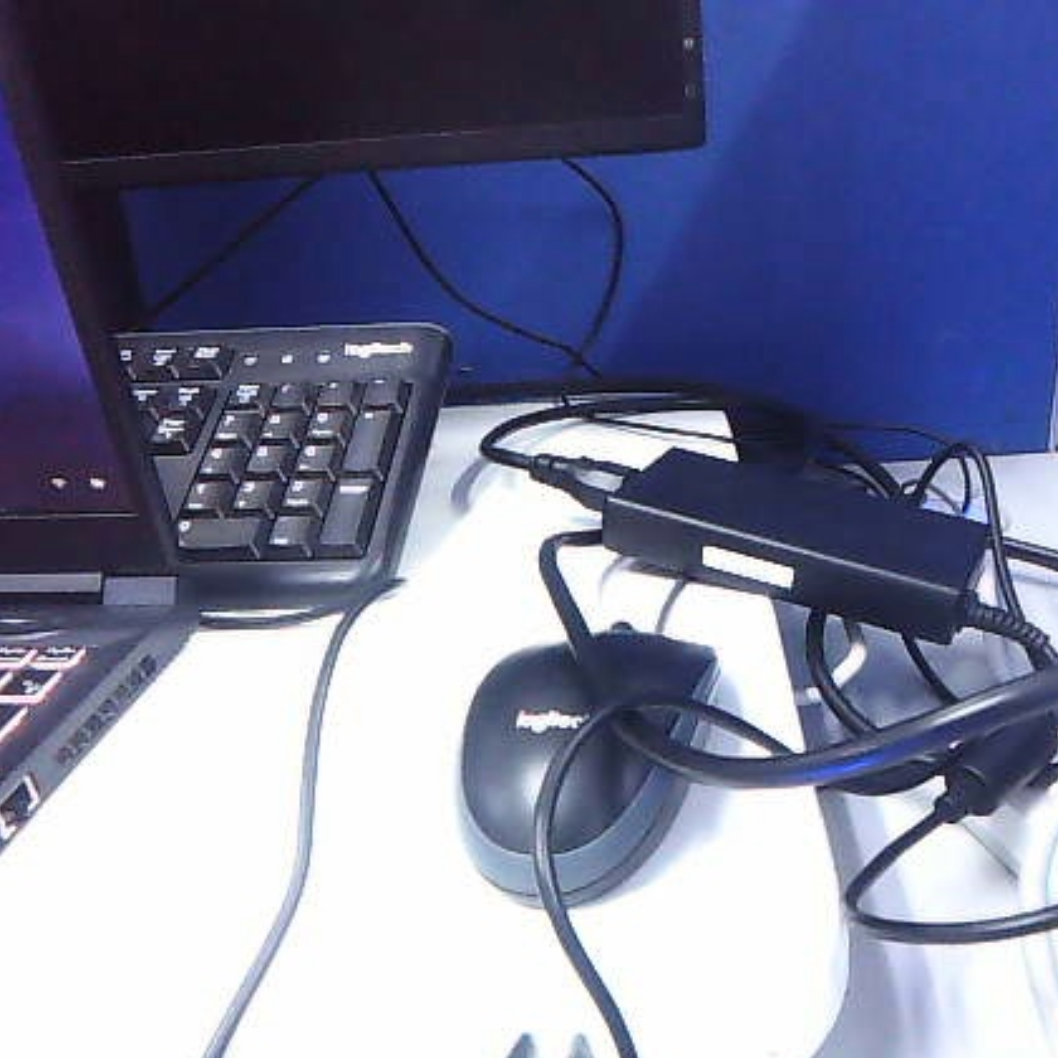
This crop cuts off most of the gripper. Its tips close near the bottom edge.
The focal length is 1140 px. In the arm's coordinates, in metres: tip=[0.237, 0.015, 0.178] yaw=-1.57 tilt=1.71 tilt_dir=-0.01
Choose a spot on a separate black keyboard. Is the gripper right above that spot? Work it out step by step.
Separate black keyboard: pixel (285, 439)
Spot straight below the gripper: below the image
Gap right in the image ≈ -0.151 m
Gap up in the image ≈ 0.366 m
Image right, in the arm's axes = (cos(yaw), sin(yaw)) = (cos(-1.57), sin(-1.57)) = (0.001, -1.000)
Image up, in the arm's axes = (-sin(yaw), cos(yaw)) = (1.000, 0.001)
Move = gap right × image right + gap up × image up = -0.151 × (0.001, -1.000) + 0.366 × (1.000, 0.001) = (0.366, 0.151) m
Target = tip + move = (0.237, 0.015) + (0.366, 0.151) = (0.603, 0.166) m
Length of the move = √(0.366² + 0.151²) = 0.396 m
Lined up (within 0.02 m)? 0.396 ≥ 0.02, so no
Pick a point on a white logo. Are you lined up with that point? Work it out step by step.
White logo: pixel (532, 719)
Spot straight below the gripper: below the image
Gap right in the image ≈ -0.030 m
Gap up in the image ≈ 0.168 m
Image right, in the arm's axes = (cos(yaw), sin(yaw)) = (cos(-1.57), sin(-1.57)) = (0.001, -1.000)
Image up, in the arm's axes = (-sin(yaw), cos(yaw)) = (1.000, 0.001)
Move = gap right × image right + gap up × image up = -0.030 × (0.001, -1.000) + 0.168 × (1.000, 0.001) = (0.168, 0.030) m
Target = tip + move = (0.237, 0.015) + (0.168, 0.030) = (0.405, 0.045) m
Length of the move = √(0.168² + 0.030²) = 0.171 m
Lined up (within 0.02 m)? 0.171 ≥ 0.02, so no
